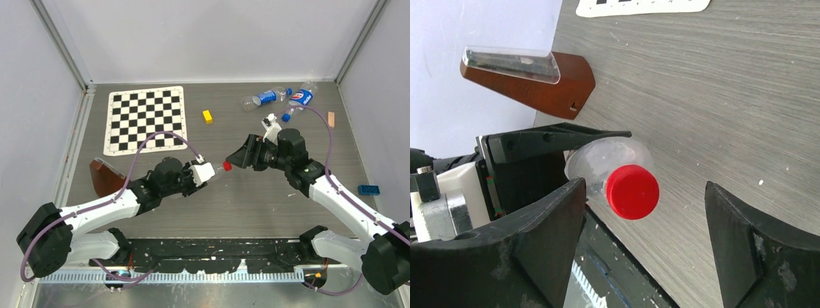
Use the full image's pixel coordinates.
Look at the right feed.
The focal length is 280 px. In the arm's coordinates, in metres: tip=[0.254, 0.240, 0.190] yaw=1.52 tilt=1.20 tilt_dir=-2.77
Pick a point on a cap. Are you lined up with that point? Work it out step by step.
Cap: at (632, 191)
Spot straight below the gripper: (775, 189)
Error right in the picture ≈ -0.016 m
Error up in the picture ≈ -0.003 m
Picture right, in the arm's axes = (cos(yaw), sin(yaw)) = (cos(1.52), sin(1.52)) = (0.051, 0.999)
Picture up, in the arm's axes = (-sin(yaw), cos(yaw)) = (-0.999, 0.051)
Move = error right × picture right + error up × picture up = -0.016 × (0.051, 0.999) + (-0.003) × (-0.999, 0.051) = (0.002, -0.016) m
Goal = tip + move = (0.254, 0.240) + (0.002, -0.016) = (0.256, 0.224) m
Length of the move = √(0.002² + (-0.016)²) = 0.016 m
Lined up (within 0.02 m)? 0.016 < 0.02, so yes
